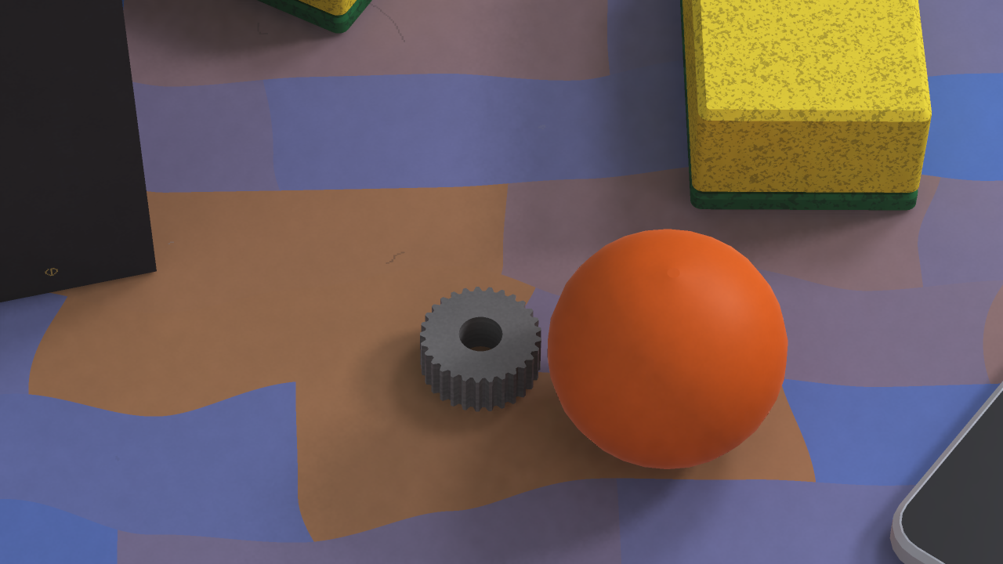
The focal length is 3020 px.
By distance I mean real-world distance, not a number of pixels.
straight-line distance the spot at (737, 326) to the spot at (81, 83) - 16.3 centimetres
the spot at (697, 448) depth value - 69.8 centimetres
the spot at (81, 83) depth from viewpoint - 70.4 centimetres
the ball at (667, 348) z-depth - 68.6 centimetres
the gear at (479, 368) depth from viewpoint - 73.1 centimetres
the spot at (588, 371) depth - 69.4 centimetres
